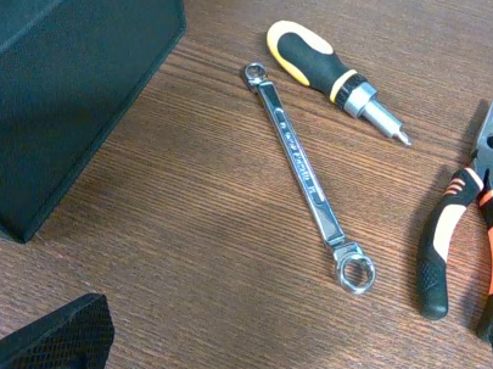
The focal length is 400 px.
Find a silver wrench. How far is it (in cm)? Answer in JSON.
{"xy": [343, 247], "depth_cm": 20.6}
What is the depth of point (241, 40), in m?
0.292
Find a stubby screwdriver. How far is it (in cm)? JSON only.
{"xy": [306, 55], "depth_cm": 25.2}
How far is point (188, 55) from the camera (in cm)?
27.7
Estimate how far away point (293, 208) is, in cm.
22.0
